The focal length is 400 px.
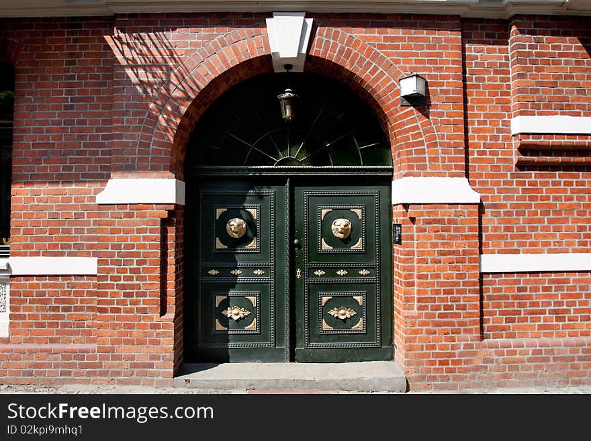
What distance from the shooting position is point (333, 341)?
467cm

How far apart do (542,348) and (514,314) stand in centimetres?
45

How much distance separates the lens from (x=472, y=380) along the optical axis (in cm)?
425

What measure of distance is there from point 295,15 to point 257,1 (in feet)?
1.41

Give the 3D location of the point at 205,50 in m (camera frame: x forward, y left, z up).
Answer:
(4.30, 0.96, 1.83)

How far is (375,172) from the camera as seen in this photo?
4.71 m

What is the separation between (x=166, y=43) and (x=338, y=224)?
275 cm

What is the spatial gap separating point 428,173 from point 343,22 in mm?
1897

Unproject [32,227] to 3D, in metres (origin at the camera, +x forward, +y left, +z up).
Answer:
(4.37, 2.87, -0.08)

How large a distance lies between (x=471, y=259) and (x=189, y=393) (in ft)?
10.8

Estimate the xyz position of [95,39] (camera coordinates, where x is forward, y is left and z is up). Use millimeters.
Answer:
(4477, 2232, 2018)

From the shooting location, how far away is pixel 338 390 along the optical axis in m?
4.23

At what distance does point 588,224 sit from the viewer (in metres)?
4.46

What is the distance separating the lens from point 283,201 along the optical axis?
4719 mm

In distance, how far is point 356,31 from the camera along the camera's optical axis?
4383mm

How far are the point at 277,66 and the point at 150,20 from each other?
4.77ft

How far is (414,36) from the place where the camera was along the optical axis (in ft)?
14.4

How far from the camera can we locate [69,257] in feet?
14.3
